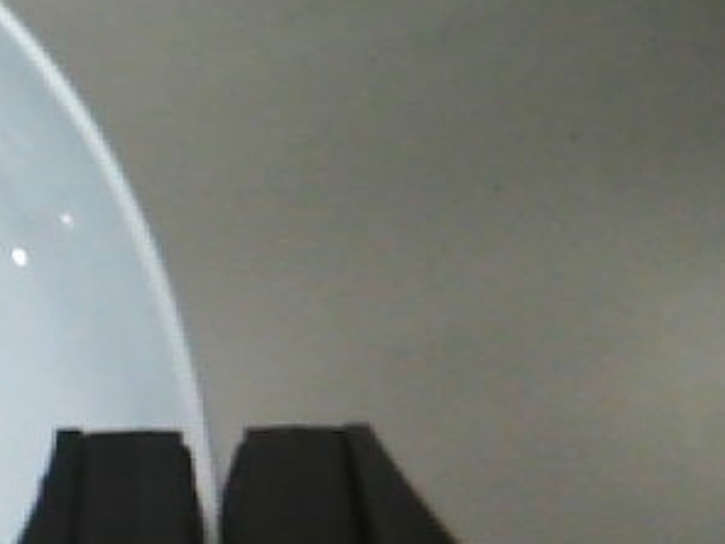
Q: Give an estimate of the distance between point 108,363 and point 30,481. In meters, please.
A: 0.020 meters
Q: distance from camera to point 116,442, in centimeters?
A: 10.8 centimeters
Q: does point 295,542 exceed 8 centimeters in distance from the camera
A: yes
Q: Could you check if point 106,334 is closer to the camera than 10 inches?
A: yes
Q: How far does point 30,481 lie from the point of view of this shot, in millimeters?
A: 154 millimeters
